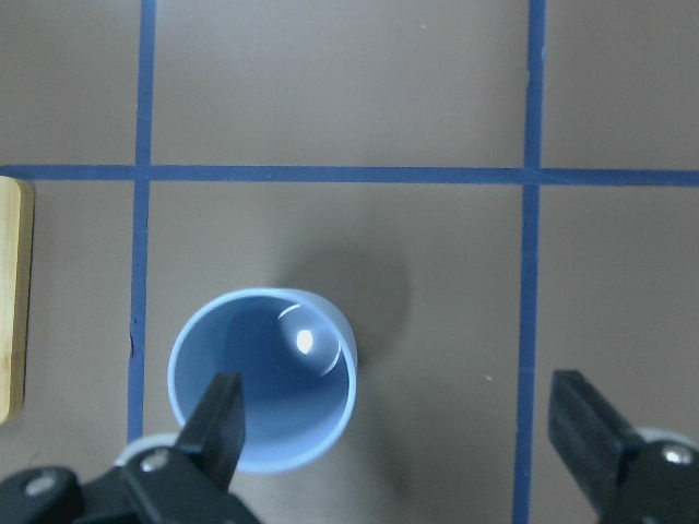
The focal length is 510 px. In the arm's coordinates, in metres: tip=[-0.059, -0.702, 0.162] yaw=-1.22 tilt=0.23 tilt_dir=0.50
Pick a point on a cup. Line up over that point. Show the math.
Cup: at (287, 341)
Going straight down, the gripper lands at: (392, 329)
Offset right in the picture ≈ -0.063 m
Offset up in the picture ≈ -0.006 m
Picture right, in the arm's axes = (cos(yaw), sin(yaw)) = (cos(-1.22), sin(-1.22)) = (0.344, -0.939)
Picture up, in the arm's axes = (-sin(yaw), cos(yaw)) = (0.939, 0.344)
Move = offset right × picture right + offset up × picture up = -0.063 × (0.344, -0.939) + (-0.006) × (0.939, 0.344) = (-0.027, 0.057) m
Target = tip + move = (-0.059, -0.702) + (-0.027, 0.057) = (-0.086, -0.645) m
Distance to move = √((-0.027)² + 0.057²) = 0.063 m
Lined up to begin with (within 0.02 m)? 0.063 ≥ 0.02, so no
